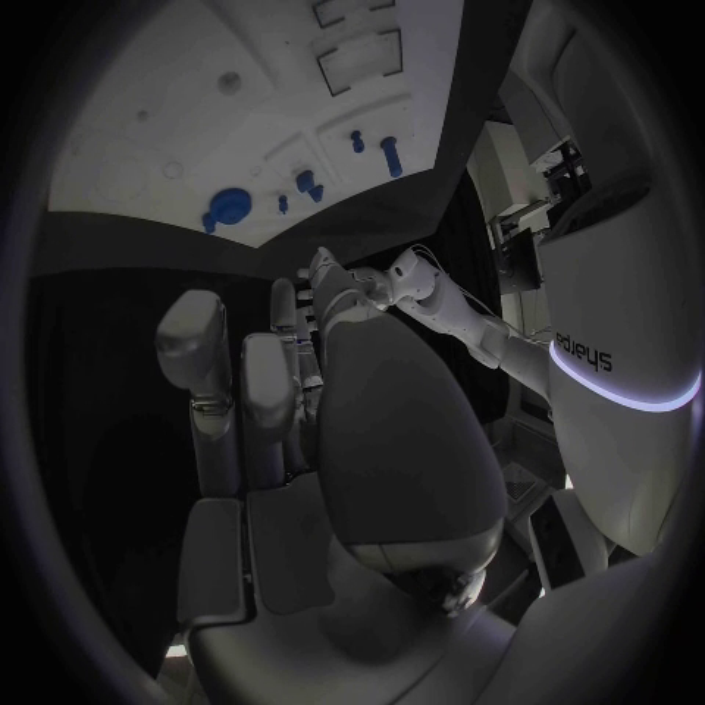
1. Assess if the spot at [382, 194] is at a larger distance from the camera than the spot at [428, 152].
yes
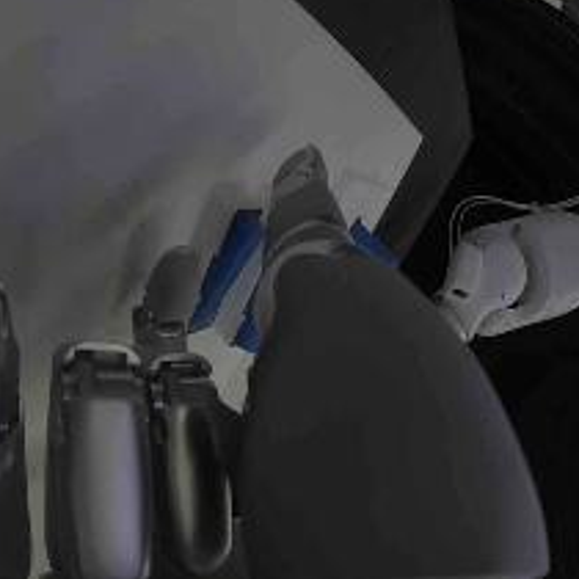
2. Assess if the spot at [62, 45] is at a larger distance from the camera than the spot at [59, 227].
no
